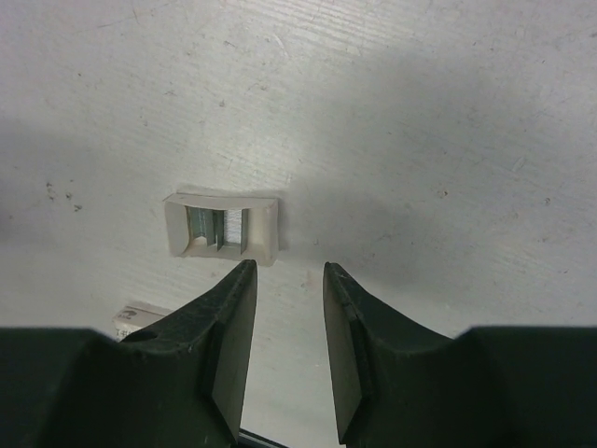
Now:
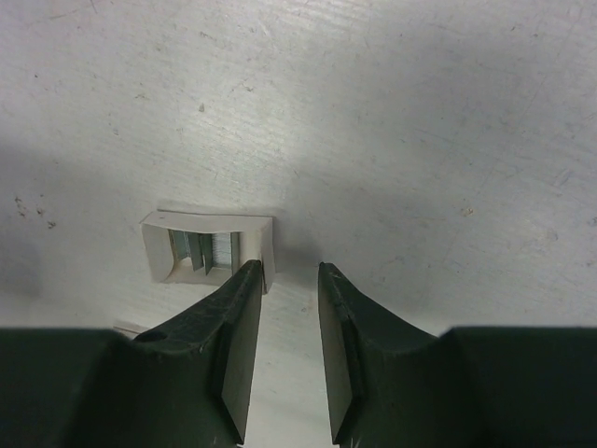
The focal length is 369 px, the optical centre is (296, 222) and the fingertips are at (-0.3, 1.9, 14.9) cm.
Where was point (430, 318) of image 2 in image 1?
[414, 292]
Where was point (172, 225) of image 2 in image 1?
[190, 203]
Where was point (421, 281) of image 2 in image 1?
[405, 257]
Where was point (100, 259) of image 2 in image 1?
[120, 239]
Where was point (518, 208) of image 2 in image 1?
[484, 190]
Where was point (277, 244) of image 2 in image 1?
[281, 222]
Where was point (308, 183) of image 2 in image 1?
[309, 169]
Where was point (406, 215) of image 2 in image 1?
[392, 197]
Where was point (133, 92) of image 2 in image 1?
[164, 90]
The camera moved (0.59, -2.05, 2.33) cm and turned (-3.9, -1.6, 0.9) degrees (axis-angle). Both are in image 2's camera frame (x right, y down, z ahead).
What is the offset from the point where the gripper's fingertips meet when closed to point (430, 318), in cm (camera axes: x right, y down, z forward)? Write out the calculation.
In image 1: (414, 292)
Lens distortion: small
With the camera's turn undone = (414, 292) rotated by (3.9, 1.6, -0.9) degrees = (425, 265)
Parallax in y = 265 - 318 = -53 px
Pixels from centre = 265 - 222 = 43 px
Depth = (focal length * move down - pixels from centre * move ahead) / parallax = (369 * (-2.05) - 43 * 2.33) / (-53) = (-756.45 - 100.19) / (-53) = -856.64 / (-53) = 16.2 cm
Right of the camera = (x - centre x) * depth / focal length = (430 - 296) * 16.2 / 369 = 5.9 cm
Down from the camera = (y - centre y) * depth / focal length = (318 - 222) * 16.2 / 369 = 4.2 cm
Offset = (right, down, depth) - fingertips = (5.9, 4.2, 16.2) - (-0.3, 1.9, 14.9) = (6.2, 2.3, 1.3) cm
If I closed now, would that point be between the fingertips? no
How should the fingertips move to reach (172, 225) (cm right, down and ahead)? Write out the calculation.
In image 1: (190, 203)
Lens distortion: small
With the camera's turn undone = (190, 203) rotated by (3.9, 1.6, -0.9) degrees = (200, 180)
Parallax in y = 180 - 225 = -45 px
Pixels from centre = 180 - 222 = -42 px
Depth = (focal length * move down - pixels from centre * move ahead) / parallax = (369 * (-2.05) - (-42) * 2.33) / (-45) = (-756.45 - (-97.86)) / (-45) = -658.59 / (-45) = 14.6 cm
Right of the camera = (x - centre x) * depth / focal length = (172 - 296) * 14.6 / 369 = -4.9 cm
Down from the camera = (y - centre y) * depth / focal length = (225 - 222) * 14.6 / 369 = 0.1 cm
Offset = (right, down, depth) - fingertips = (-4.9, 0.1, 14.6) - (-0.3, 1.9, 14.9) = (-4.6, -1.8, -0.3) cm
If I closed now, would that point be between the fingertips? maybe
